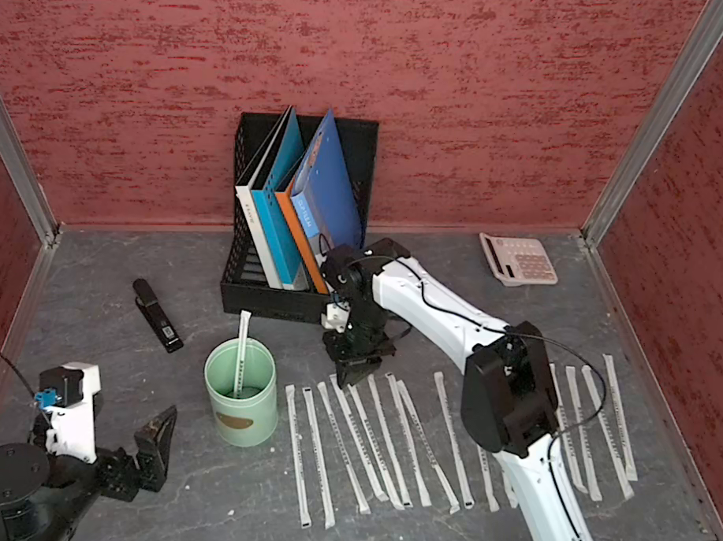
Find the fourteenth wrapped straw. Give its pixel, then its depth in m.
(316, 450), 0.918 m
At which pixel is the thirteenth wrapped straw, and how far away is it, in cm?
(356, 480), 88.9 cm
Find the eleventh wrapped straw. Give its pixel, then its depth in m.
(571, 376), 1.008 m
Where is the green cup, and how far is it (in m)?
(244, 420), 0.866 m
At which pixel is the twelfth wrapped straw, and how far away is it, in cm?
(609, 371), 101.1 cm
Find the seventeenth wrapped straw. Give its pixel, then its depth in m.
(246, 316), 0.854 m
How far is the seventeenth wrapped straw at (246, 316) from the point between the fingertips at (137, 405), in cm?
24.9
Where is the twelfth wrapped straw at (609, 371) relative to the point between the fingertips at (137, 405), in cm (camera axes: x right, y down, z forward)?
73.5, 1.8, 36.5
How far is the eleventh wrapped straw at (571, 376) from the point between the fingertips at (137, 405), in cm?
75.8
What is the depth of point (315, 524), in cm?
84.5
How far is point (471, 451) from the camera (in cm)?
92.0
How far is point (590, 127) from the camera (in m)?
1.06
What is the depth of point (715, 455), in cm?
91.5
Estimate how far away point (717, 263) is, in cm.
91.3
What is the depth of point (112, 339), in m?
1.06
